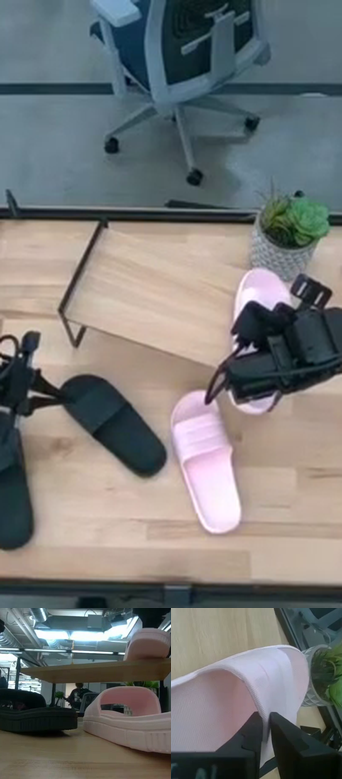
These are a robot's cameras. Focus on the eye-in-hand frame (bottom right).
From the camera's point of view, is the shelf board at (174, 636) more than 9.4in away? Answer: no
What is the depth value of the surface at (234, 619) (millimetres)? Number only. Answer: 186
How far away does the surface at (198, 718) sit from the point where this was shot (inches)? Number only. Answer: 4.9
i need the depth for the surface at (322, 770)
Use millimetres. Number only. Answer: 47
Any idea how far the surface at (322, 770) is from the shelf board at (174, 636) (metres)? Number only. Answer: 0.161
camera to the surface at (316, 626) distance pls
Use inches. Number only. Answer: 49.9
